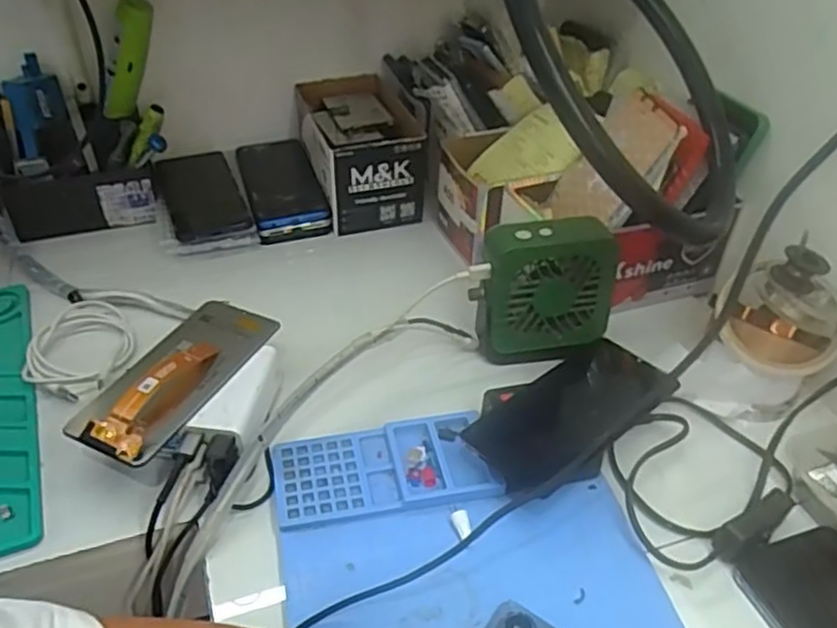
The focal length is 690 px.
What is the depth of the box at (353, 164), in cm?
73.9
